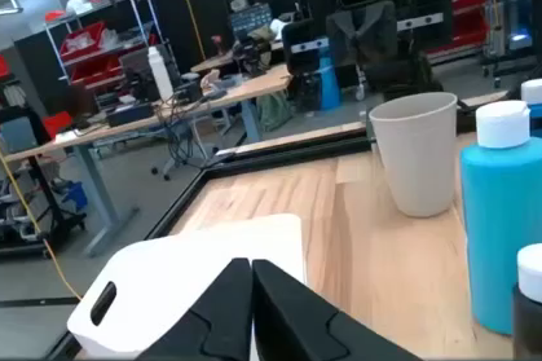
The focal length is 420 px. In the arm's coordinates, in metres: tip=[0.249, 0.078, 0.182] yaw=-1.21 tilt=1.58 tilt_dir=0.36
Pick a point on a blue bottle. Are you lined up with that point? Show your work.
Blue bottle: at (509, 161)
Spot straight below the gripper: below the picture
Offset right in the picture ≈ 0.155 m
Offset up in the picture ≈ 0.142 m
Picture right, in the arm's axes = (cos(yaw), sin(yaw)) = (cos(-1.21), sin(-1.21)) = (0.353, -0.936)
Picture up, in the arm's axes = (-sin(yaw), cos(yaw)) = (0.936, 0.353)
Move = offset right · picture right + offset up · picture up = 0.155 · (0.353, -0.936) + 0.142 · (0.936, 0.353) = (0.188, -0.095) m
Target = tip + move = (0.249, 0.078) + (0.188, -0.095) = (0.437, -0.017) m
Length of the move = √(0.188² + (-0.095)²) = 0.211 m
Lined up (within 0.02 m)? 0.211 ≥ 0.02, so no
